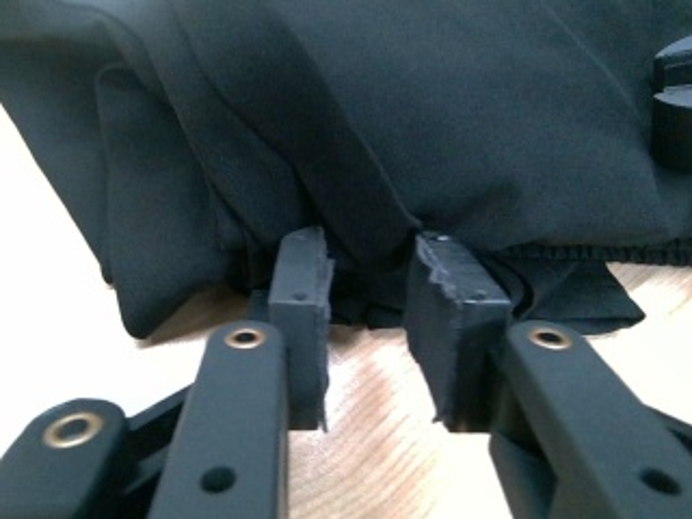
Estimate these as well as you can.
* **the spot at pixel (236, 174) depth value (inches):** 3.7
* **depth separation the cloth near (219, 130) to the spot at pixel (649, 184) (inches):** 1.2
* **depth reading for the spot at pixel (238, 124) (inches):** 3.6
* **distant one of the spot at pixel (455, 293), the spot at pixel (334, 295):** spot at pixel (334, 295)
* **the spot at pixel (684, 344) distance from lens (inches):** 5.8
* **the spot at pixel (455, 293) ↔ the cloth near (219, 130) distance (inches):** 2.1
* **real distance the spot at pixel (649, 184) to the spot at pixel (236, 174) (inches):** 4.0
